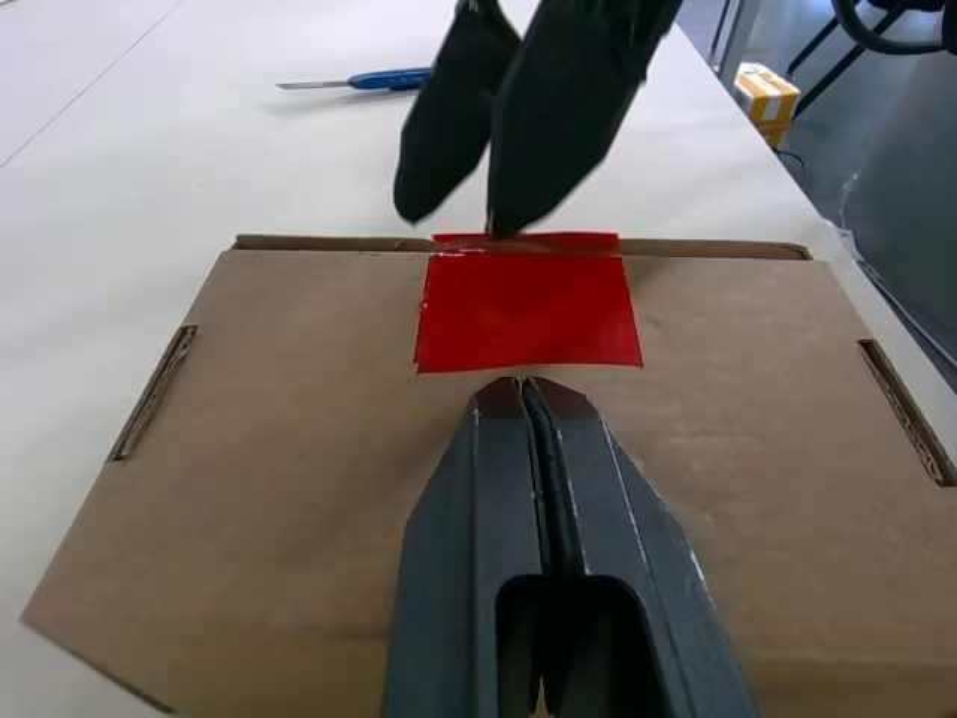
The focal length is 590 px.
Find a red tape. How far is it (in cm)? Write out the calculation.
Position in the image: (528, 311)
Edge pixels: (418, 312), (633, 306)
Apparent size = sqrt((633 - 418)^2 + (312 - 306)^2) = 215 px
Physical size: about 4.5 cm
Distance = focal length * physical size / apparent size = 590 * 4.5 / 215 = 12.3 cm
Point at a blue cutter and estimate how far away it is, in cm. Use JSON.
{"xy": [359, 81], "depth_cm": 38.6}
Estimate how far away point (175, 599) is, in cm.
8.4
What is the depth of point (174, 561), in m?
0.088
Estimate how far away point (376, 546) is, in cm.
8.8
